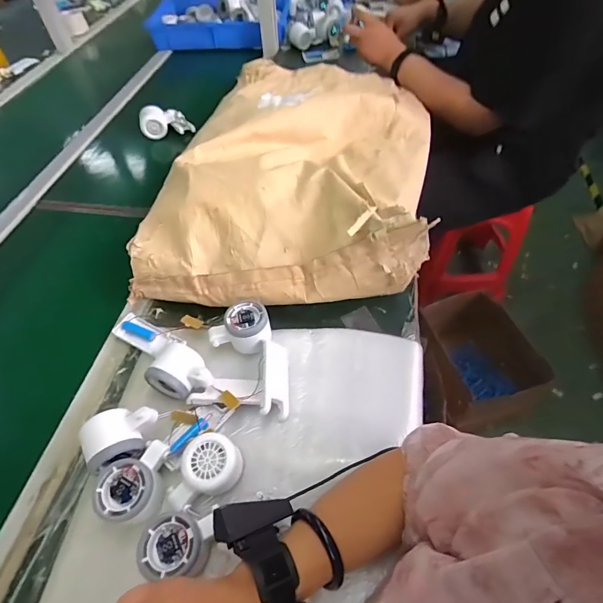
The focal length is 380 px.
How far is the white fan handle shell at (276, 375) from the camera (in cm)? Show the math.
Edge pixels: (281, 345), (281, 420)
Physical span ≈ 9.5 cm
Apparent span = 420 − 345 = 75 px
Depth = focal length × physical span / apparent span = 380 × 9.5 / 75 = 48.1 cm
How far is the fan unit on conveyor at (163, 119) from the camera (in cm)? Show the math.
Edge pixels: (139, 126), (194, 126)
Physical span ≈ 12.8 cm
Apparent span = 194 − 139 = 55 px
Depth = focal length × physical span / apparent span = 380 × 12.8 / 55 = 88.4 cm
